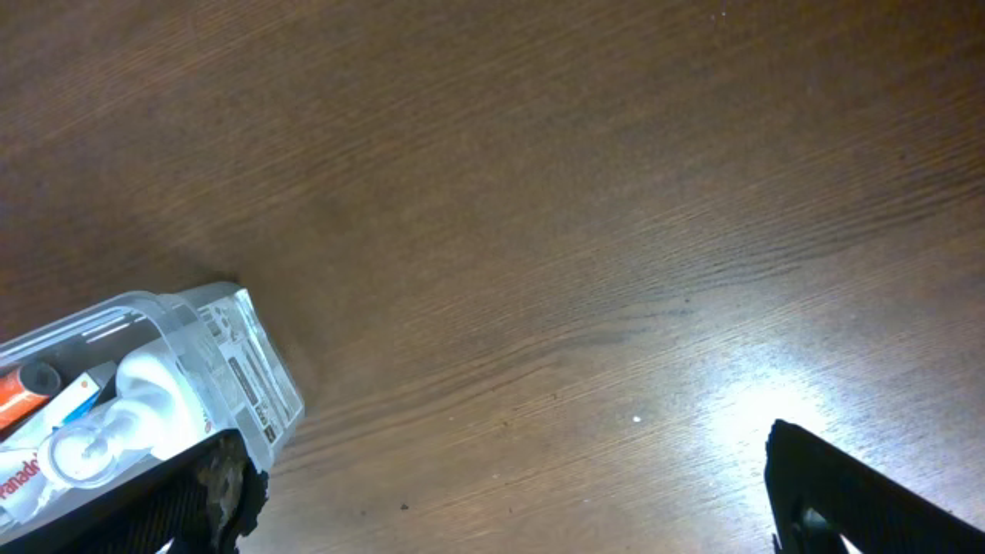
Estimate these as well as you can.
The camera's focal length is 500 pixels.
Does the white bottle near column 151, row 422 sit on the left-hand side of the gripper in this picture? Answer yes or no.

Yes

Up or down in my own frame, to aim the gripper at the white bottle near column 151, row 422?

Down

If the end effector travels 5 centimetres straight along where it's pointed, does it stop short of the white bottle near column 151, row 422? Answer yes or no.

Yes

